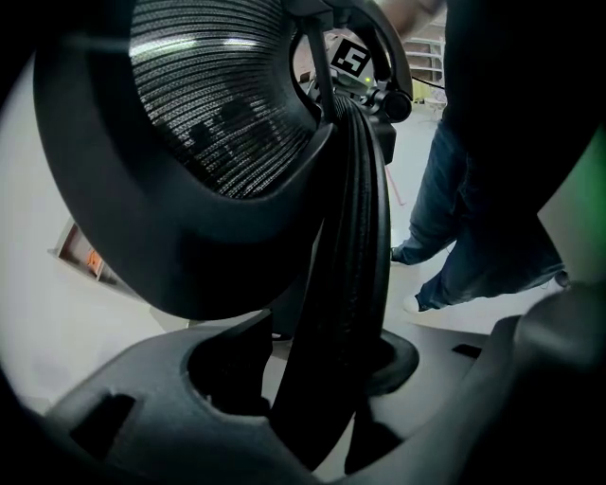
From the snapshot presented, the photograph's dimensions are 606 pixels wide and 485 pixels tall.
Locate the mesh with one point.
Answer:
(218, 115)

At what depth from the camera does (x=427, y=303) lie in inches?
25.51

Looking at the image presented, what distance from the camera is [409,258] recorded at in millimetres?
779

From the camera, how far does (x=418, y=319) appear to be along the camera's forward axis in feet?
2.314

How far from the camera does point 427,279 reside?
80.3 centimetres
